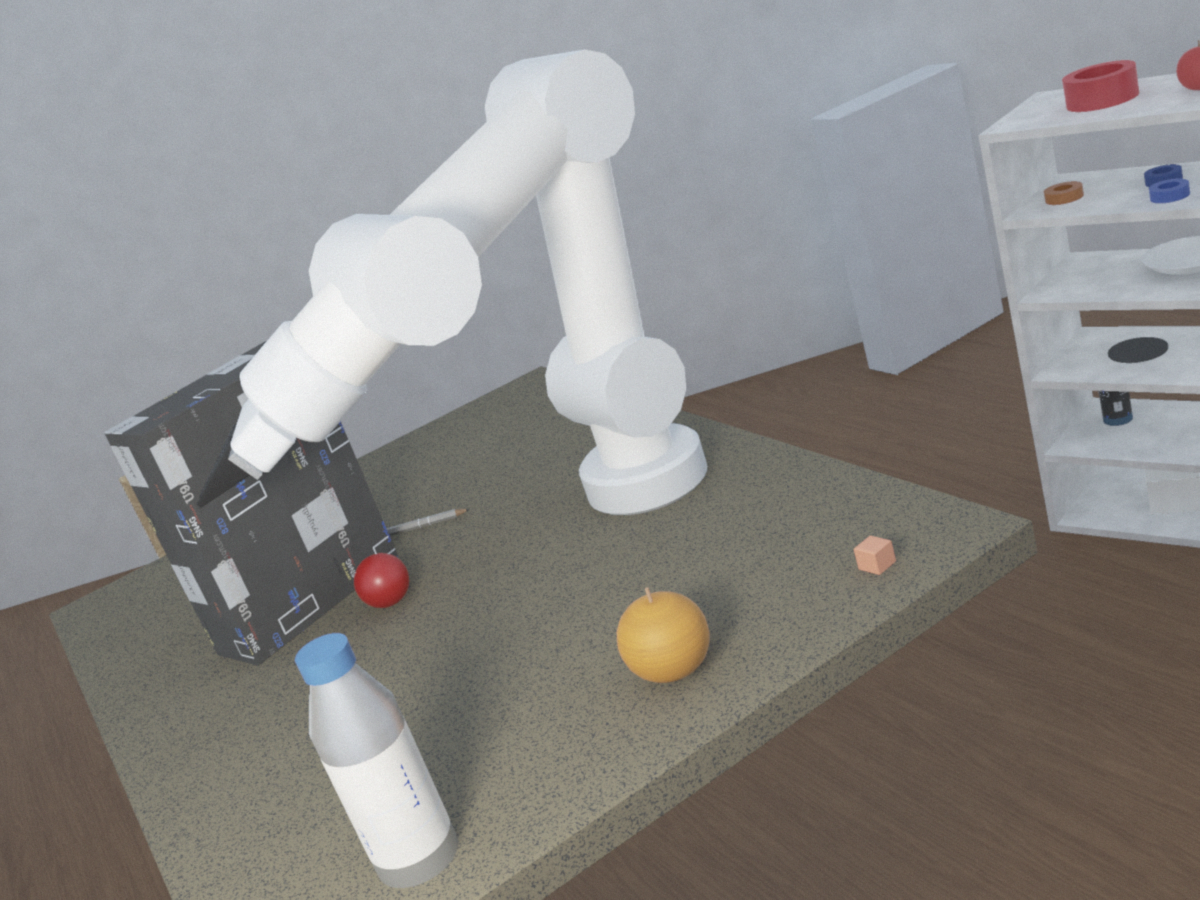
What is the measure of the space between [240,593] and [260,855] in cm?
26.6

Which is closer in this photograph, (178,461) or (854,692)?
(178,461)

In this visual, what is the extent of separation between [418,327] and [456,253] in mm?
54

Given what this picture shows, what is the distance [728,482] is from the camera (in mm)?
1060

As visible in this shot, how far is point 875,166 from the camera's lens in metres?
3.036

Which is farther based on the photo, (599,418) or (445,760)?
(599,418)

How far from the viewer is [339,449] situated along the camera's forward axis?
1.072 meters

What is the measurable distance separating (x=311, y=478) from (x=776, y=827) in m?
1.118

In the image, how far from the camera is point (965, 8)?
315.7 centimetres

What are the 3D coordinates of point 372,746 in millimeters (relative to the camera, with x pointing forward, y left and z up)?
(685, 125, -162)

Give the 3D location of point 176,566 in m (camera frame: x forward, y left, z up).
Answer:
(1.017, 0.344, -0.095)

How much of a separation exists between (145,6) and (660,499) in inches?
100.47

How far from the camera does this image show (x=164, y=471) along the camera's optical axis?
0.949 meters

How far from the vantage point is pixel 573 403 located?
105.0 cm

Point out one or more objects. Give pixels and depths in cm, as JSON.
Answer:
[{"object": "cube", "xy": [874, 555], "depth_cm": 85.7}, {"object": "ball", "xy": [381, 580], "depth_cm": 101.7}]

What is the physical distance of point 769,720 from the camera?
78.3 cm

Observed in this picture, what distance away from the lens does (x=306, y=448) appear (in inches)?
41.20

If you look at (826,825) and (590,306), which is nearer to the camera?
(590,306)
